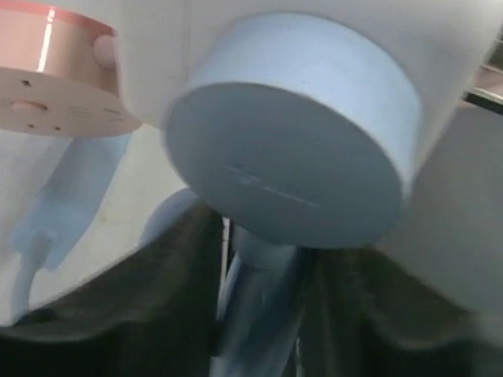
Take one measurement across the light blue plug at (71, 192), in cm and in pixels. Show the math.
True span ≈ 3.6 cm
Edge pixels: (49, 178), (97, 209)
Span in pixels = sqrt((97 - 49)^2 + (209 - 178)^2) = 57 px
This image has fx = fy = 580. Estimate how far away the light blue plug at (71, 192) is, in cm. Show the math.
Depth = focal length * true span / span in pixels = 580 * 3.6 / 57 = 36.6 cm
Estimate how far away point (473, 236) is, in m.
0.670
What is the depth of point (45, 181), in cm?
36.2
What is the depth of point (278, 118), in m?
0.074
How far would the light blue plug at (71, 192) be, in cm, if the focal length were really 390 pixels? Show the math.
Depth = focal length * true span / span in pixels = 390 * 3.6 / 57 = 24.6 cm
